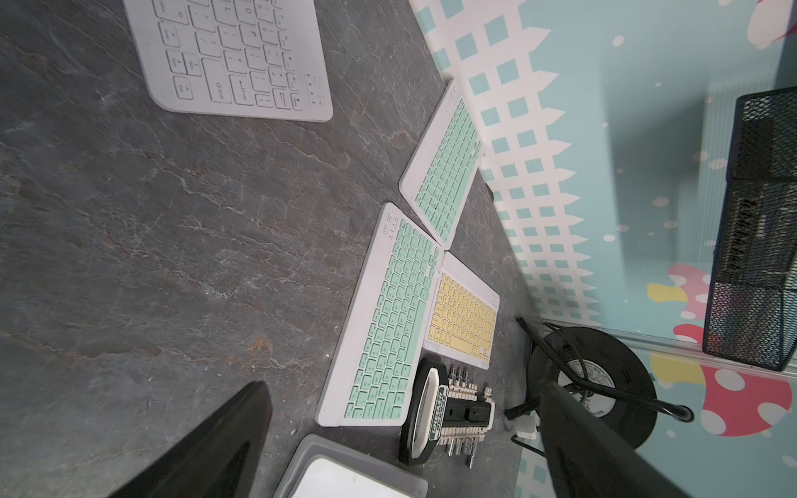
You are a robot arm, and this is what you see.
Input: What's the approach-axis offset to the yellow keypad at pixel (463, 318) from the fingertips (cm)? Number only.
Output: 32.5
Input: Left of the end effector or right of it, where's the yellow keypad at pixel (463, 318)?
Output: right
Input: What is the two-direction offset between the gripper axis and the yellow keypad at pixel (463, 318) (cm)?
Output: 11.1 right and 25.3 down
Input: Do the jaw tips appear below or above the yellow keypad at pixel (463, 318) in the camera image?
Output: below
